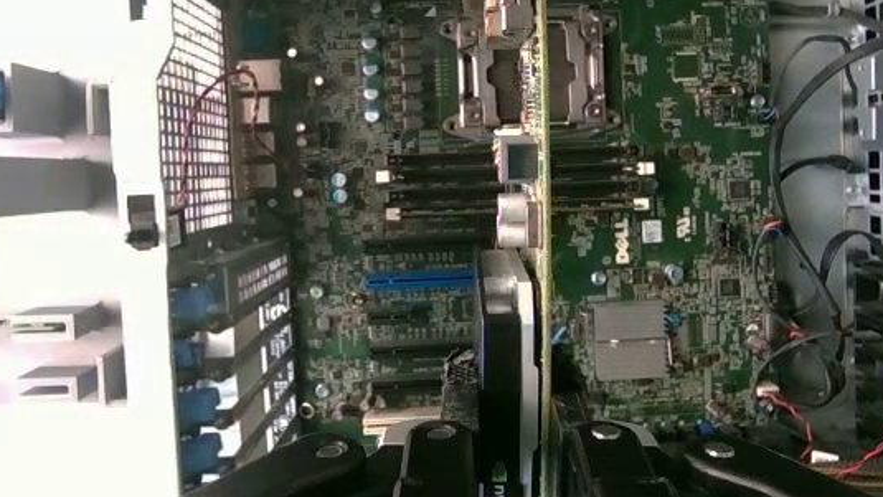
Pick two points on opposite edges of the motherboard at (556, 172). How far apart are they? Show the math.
Physical size ≈ 29.9 cm
Edges: (249, 185), (765, 164)
Apparent size = √((765 - 249)² + (185 - 164)²) = 516 px
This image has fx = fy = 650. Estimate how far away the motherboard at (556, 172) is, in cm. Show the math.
Depth = focal length · physical size / apparent size = 650 · 29.9 / 516 = 37.7 cm
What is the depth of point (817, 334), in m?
0.36
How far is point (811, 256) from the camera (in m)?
0.40
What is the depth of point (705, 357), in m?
0.39
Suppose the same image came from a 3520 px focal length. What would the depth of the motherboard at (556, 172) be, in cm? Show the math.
Depth = focal length · physical size / apparent size = 3520 · 29.9 / 516 = 204.0 cm
